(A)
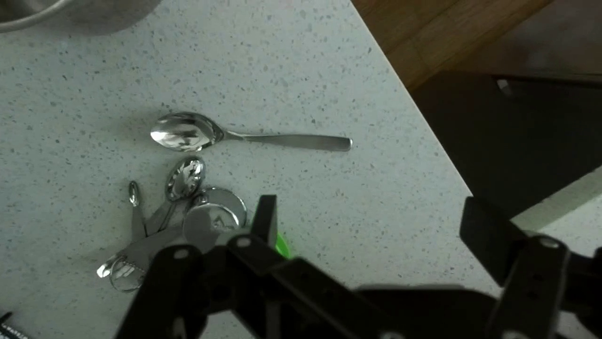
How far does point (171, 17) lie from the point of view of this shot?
269 millimetres.
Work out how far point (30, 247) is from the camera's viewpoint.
333 millimetres.
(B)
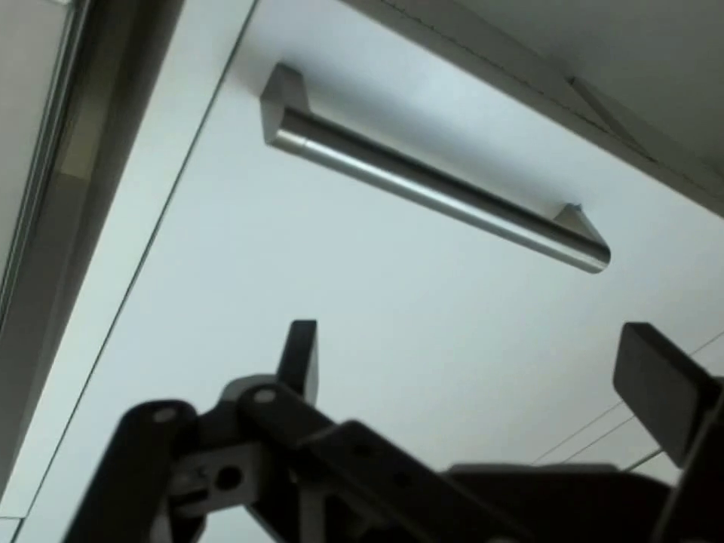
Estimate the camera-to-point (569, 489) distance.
90 millimetres.
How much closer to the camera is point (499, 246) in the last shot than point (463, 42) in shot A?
845 millimetres.
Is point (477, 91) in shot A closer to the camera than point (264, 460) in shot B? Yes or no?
No.
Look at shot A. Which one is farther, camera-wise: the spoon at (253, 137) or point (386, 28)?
Point (386, 28).
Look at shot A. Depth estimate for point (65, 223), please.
325 millimetres.
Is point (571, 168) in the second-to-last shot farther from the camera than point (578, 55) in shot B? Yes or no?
No.
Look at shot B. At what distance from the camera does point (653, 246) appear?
308 millimetres.
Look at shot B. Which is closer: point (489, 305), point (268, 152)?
Point (268, 152).
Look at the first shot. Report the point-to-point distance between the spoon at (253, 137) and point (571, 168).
343 millimetres.
